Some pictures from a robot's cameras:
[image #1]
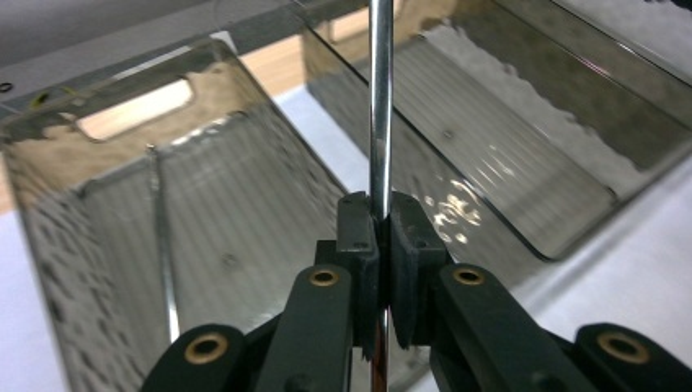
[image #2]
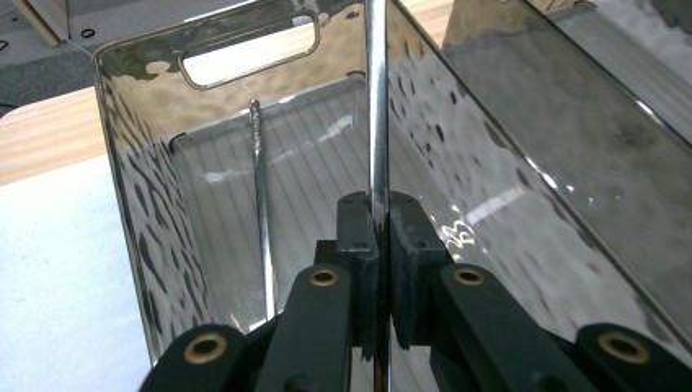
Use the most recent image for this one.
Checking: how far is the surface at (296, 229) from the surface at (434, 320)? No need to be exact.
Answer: About 5in, straight-line.
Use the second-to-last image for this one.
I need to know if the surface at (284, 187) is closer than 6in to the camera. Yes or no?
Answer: No
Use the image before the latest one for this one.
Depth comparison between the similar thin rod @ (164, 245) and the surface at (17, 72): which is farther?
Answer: That's the surface at (17, 72).
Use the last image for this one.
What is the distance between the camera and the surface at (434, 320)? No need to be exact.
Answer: About 3in from the camera.
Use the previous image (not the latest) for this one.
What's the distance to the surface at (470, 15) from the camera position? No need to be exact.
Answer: Roughly 13in.
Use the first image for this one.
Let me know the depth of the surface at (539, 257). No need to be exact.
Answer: Roughly 7in from the viewpoint.
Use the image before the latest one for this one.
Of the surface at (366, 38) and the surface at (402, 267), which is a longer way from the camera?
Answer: Looks like the surface at (366, 38).
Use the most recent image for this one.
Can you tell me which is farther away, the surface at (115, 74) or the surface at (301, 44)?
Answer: the surface at (301, 44)
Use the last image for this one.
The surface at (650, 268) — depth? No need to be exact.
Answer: Its depth is about 7in.
